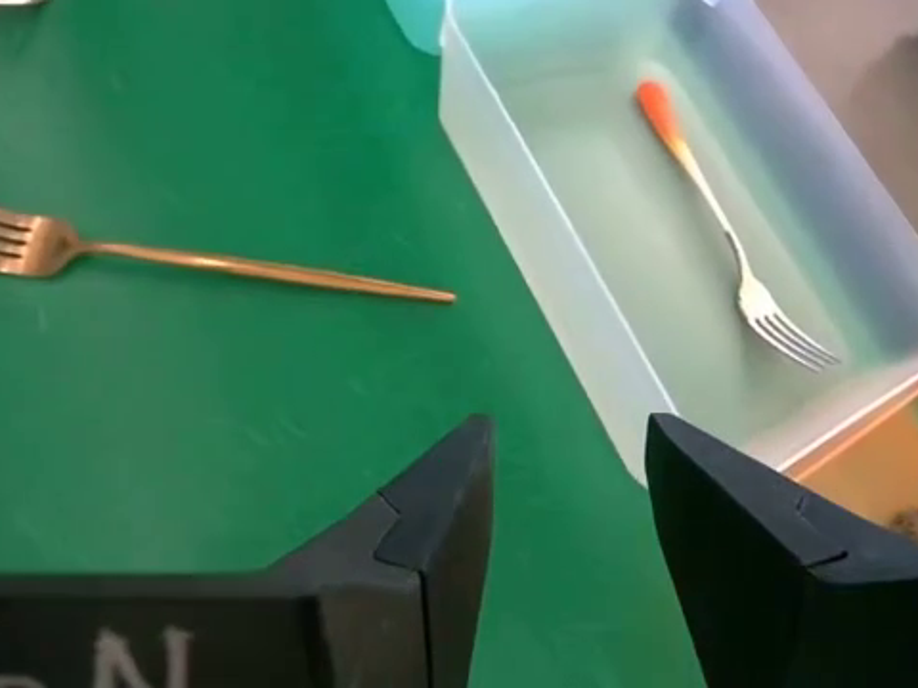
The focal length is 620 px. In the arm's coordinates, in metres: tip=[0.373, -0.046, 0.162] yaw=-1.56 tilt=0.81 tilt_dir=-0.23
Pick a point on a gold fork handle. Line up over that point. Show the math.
Gold fork handle: pixel (238, 266)
Where the gripper would land: (452, 547)
Gap right in the image ≈ -0.102 m
Gap up in the image ≈ 0.113 m
Image right, in the arm's axes = (cos(yaw), sin(yaw)) = (cos(-1.56), sin(-1.56)) = (0.011, -1.000)
Image up, in the arm's axes = (-sin(yaw), cos(yaw)) = (1.000, 0.011)
Move = gap right × image right + gap up × image up = -0.102 × (0.011, -1.000) + 0.113 × (1.000, 0.011) = (0.112, 0.103) m
Target = tip + move = (0.373, -0.046) + (0.112, 0.103) = (0.485, 0.057) m
Length of the move = √(0.112² + 0.103²) = 0.152 m
Lined up to begin with (within 0.02 m)? 0.152 ≥ 0.02, so no
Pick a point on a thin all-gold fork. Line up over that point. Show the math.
Thin all-gold fork: pixel (21, 245)
Where the gripper would land: (452, 547)
Gap right in the image ≈ -0.182 m
Gap up in the image ≈ 0.108 m
Image right, in the arm's axes = (cos(yaw), sin(yaw)) = (cos(-1.56), sin(-1.56)) = (0.011, -1.000)
Image up, in the arm's axes = (-sin(yaw), cos(yaw)) = (1.000, 0.011)
Move = gap right × image right + gap up × image up = -0.182 × (0.011, -1.000) + 0.108 × (1.000, 0.011) = (0.106, 0.183) m
Target = tip + move = (0.373, -0.046) + (0.106, 0.183) = (0.479, 0.137) m
Length of the move = √(0.106² + 0.183²) = 0.211 m
Lined up to begin with (within 0.02 m)? 0.211 ≥ 0.02, so no
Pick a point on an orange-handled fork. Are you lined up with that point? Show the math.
Orange-handled fork: pixel (765, 316)
Where the gripper would land: (452, 547)
Gap right in the image ≈ 0.167 m
Gap up in the image ≈ 0.127 m
Image right, in the arm's axes = (cos(yaw), sin(yaw)) = (cos(-1.56), sin(-1.56)) = (0.011, -1.000)
Image up, in the arm's axes = (-sin(yaw), cos(yaw)) = (1.000, 0.011)
Move = gap right × image right + gap up × image up = 0.167 × (0.011, -1.000) + 0.127 × (1.000, 0.011) = (0.129, -0.166) m
Target = tip + move = (0.373, -0.046) + (0.129, -0.166) = (0.502, -0.212) m
Length of the move = √(0.129² + (-0.166)²) = 0.210 m
Lined up (within 0.02 m)? 0.210 ≥ 0.02, so no
